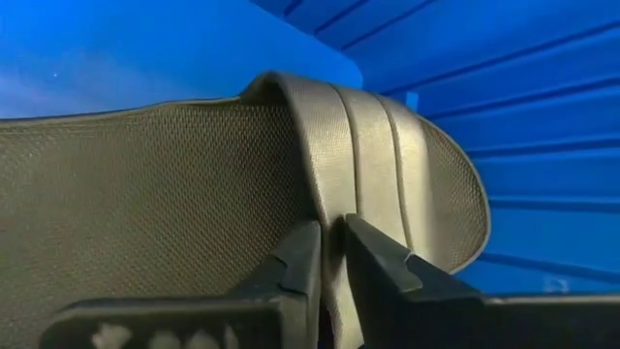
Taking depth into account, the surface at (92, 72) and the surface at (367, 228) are 17 centimeters apart.
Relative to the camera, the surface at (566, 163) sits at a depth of 15 centimeters.
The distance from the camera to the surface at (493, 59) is 18 centimeters.
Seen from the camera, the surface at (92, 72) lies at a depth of 17 centimeters.
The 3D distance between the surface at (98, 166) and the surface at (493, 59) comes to 21 centimeters.
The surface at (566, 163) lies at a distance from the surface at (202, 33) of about 22 centimeters.
